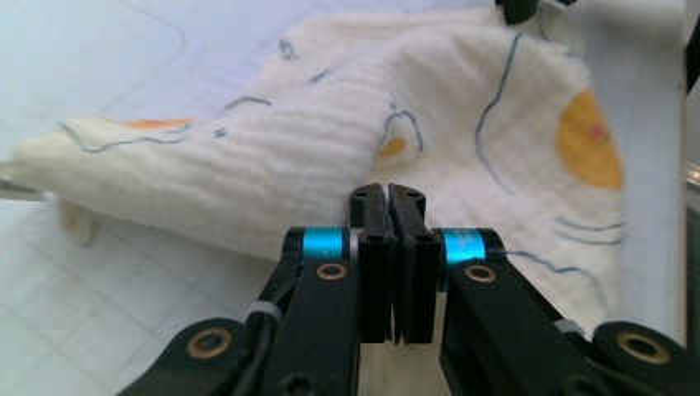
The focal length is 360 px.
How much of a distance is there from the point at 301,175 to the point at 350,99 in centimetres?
4.4

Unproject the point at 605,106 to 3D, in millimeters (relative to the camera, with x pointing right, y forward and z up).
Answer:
(151, 211, 54)

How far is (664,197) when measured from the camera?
0.176m

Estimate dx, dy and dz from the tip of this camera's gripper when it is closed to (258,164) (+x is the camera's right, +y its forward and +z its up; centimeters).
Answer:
(-4.0, 0.6, 1.9)

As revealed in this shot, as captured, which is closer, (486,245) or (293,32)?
(486,245)

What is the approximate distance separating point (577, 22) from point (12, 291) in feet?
1.178

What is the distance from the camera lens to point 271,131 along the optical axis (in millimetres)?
130

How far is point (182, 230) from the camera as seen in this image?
12.3cm

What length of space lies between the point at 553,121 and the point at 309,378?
17.9 centimetres

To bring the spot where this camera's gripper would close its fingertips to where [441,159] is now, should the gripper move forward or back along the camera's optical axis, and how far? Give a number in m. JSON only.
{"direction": "forward", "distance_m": 0.057}

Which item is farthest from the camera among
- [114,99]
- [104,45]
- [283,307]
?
[104,45]

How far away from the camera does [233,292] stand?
5.18 inches

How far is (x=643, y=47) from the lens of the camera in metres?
0.250

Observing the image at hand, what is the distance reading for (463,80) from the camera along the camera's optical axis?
0.173 m

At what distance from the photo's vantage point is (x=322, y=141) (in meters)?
0.128

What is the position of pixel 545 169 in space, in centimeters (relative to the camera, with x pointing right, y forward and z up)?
(9.3, 17.1, 1.4)

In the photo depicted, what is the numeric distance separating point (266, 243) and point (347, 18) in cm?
15.9

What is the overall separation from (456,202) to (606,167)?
83 millimetres

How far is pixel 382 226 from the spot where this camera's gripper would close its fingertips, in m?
0.026

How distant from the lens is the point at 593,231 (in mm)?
156

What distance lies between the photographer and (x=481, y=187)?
0.542 ft

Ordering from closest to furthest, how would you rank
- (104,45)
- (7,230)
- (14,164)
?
1. (14,164)
2. (7,230)
3. (104,45)

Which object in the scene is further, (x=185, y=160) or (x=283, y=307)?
(x=185, y=160)

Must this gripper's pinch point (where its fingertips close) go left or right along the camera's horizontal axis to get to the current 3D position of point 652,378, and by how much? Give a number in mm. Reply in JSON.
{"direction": "right", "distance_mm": 33}

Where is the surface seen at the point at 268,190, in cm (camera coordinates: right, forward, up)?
(-2.6, 11.6, 0.2)

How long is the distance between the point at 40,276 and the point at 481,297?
15.5 centimetres

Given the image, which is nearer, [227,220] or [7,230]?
[227,220]
